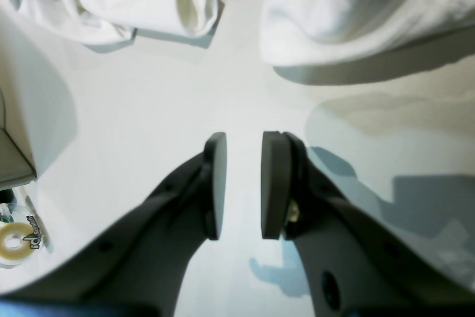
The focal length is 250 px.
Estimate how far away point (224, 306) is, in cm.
21.4
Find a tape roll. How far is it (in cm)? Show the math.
Location: (11, 250)
Edges: (9, 223), (14, 265)
Size in the image = sqrt((14 - 9)^2 + (265 - 223)^2) = 42 px
True size ≈ 6.1 cm
Distance = focal length * true size / size in the image = 250 * 6.1 / 42 = 36.3 cm
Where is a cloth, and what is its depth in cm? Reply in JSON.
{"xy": [319, 32], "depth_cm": 10.1}
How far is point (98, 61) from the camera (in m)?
0.234
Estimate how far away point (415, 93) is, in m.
0.110
